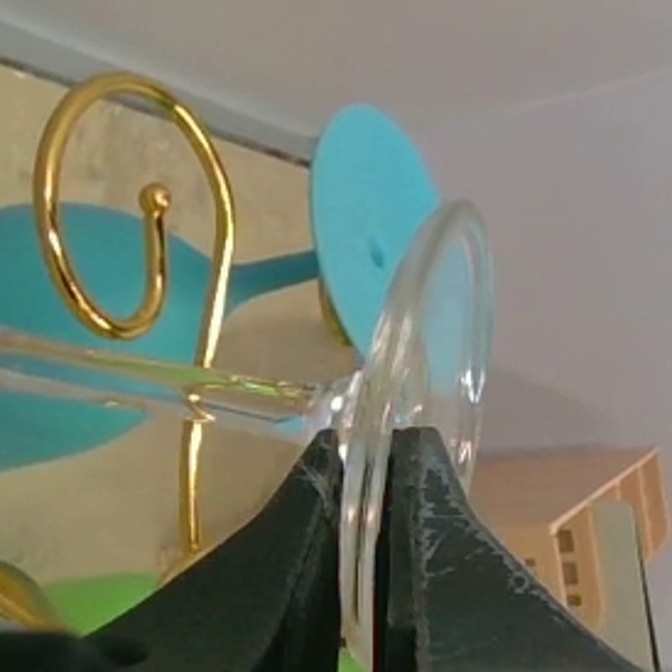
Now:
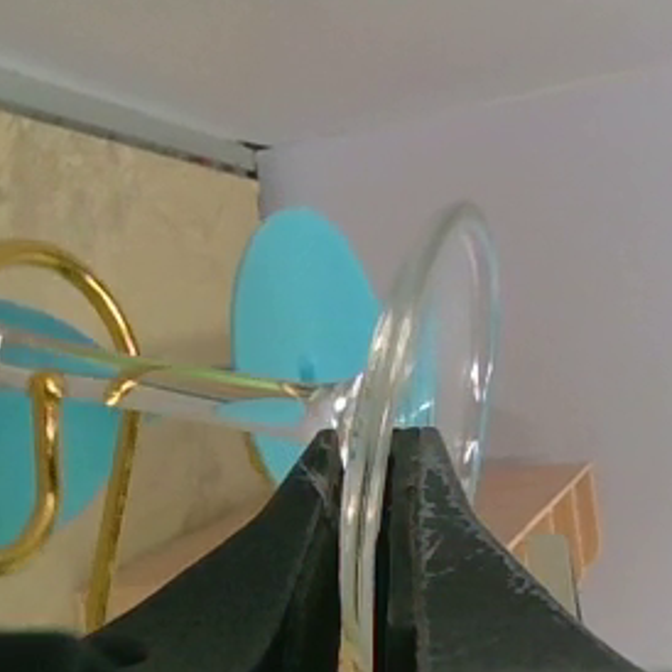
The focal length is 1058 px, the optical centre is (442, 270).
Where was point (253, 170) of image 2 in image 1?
hidden
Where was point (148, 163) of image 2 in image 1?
[230, 152]
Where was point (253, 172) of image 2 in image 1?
hidden
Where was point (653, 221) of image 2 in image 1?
out of view
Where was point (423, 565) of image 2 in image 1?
on the gripper
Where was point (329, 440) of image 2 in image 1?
on the gripper
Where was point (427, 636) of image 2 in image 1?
on the gripper
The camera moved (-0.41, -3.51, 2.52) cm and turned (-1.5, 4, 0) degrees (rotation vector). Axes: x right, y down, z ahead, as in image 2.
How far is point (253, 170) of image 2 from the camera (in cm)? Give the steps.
Same point in image 1: hidden, so can't triangulate
Depth ≈ 102.1 cm
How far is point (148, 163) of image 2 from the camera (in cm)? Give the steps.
Same point in image 1: (230, 152)
Lens distortion: small
Without the rotation = (230, 152) rotated by (1.5, -4, 0) degrees = (151, 122)
Shift in y = 122 - 163 = -41 px
Pixels from centre = 122 - 270 = -148 px
Depth = (focal length × move down - pixels from centre × move ahead) / shift = (1058 × (-3.51) - (-148) × 2.52) / (-41) = (-3713.58 - (-372.96)) / (-41) = -3340.62 / (-41) = 81.5 cm
